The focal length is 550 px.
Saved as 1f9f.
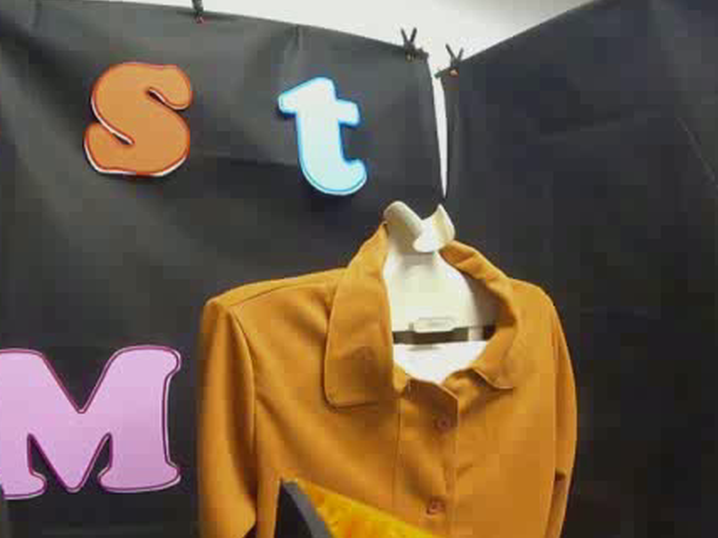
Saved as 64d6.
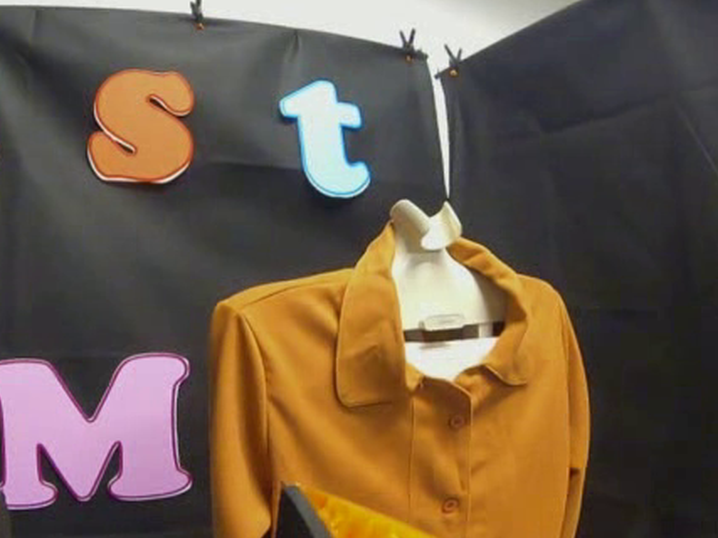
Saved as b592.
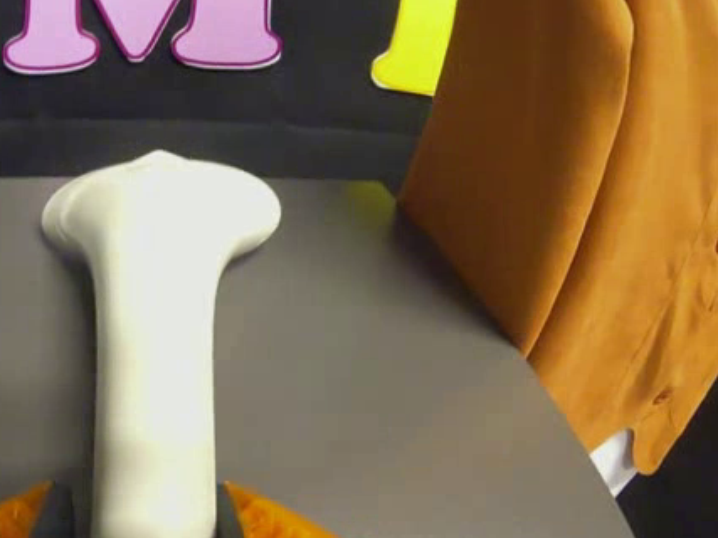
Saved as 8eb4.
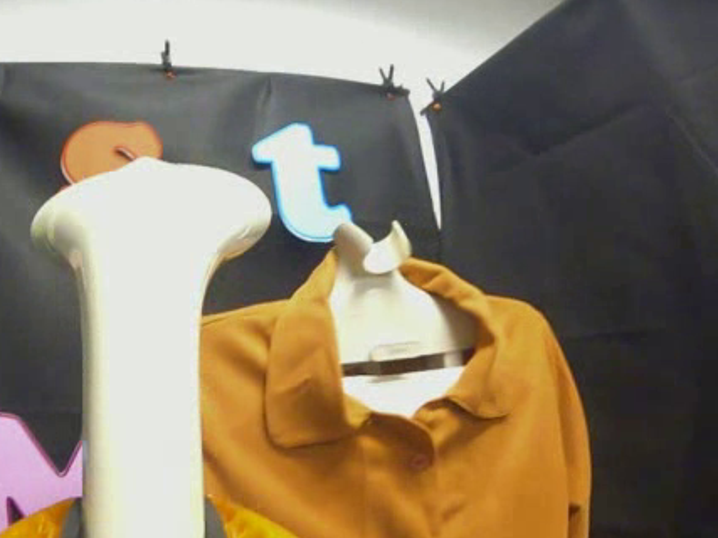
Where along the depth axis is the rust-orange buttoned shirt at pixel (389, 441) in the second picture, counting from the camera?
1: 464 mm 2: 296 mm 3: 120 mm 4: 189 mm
1: 464 mm
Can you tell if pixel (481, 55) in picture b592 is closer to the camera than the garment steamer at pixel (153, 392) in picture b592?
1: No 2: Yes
1: No
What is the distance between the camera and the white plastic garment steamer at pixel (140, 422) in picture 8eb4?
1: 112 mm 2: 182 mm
1: 112 mm
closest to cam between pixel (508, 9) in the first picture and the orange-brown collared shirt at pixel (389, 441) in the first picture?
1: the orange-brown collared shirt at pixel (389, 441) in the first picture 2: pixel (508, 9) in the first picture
1: the orange-brown collared shirt at pixel (389, 441) in the first picture
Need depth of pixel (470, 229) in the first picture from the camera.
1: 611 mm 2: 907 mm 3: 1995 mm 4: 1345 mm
4: 1345 mm
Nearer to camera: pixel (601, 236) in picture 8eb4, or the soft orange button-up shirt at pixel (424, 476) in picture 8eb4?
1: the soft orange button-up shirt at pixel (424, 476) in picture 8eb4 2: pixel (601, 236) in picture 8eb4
1: the soft orange button-up shirt at pixel (424, 476) in picture 8eb4
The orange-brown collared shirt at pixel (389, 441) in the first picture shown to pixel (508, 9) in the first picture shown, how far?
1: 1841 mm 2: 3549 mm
1: 1841 mm
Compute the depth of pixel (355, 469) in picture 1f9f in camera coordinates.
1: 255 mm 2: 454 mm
2: 454 mm
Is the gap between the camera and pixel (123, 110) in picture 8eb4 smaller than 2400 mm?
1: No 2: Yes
2: Yes
